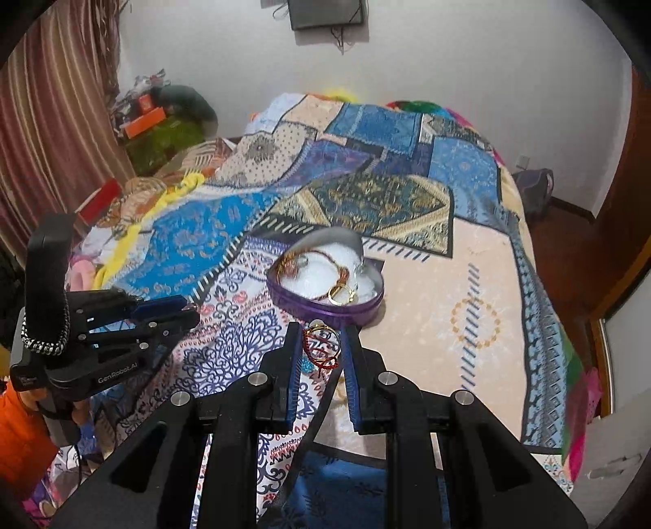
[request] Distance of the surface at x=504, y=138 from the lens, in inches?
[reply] 41.4 inches.
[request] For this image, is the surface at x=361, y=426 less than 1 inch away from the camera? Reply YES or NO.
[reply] NO
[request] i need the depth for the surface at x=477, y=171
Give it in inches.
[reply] 20.3 inches.
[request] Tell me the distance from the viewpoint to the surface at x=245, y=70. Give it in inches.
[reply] The surface at x=245, y=70 sits about 46.5 inches away.
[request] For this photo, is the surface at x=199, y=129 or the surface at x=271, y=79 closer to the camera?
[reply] The surface at x=271, y=79, it seems.
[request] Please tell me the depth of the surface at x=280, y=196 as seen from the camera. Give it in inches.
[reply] It's about 14.7 inches away.
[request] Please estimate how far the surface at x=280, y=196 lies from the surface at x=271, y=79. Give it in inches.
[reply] ~54.1 inches
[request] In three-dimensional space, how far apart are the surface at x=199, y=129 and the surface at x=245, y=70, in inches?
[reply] Looks like 22.4 inches.
